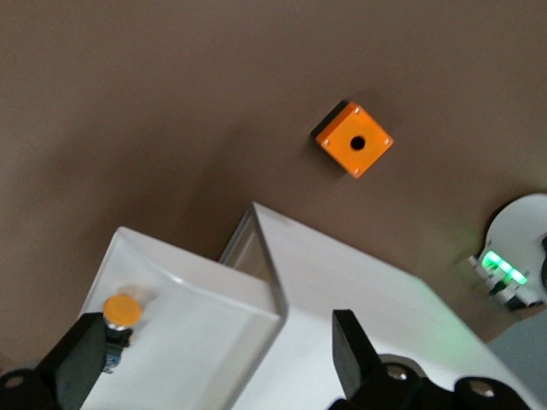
Question: Do you know how wide the yellow button seen at (121, 310) is?
Answer: 3.4 cm

Question: Tell me the distance from the camera to the orange box.
Answer: 55.2 cm

Question: Report the depth value at the yellow button seen at (121, 310).
Answer: 34.2 cm

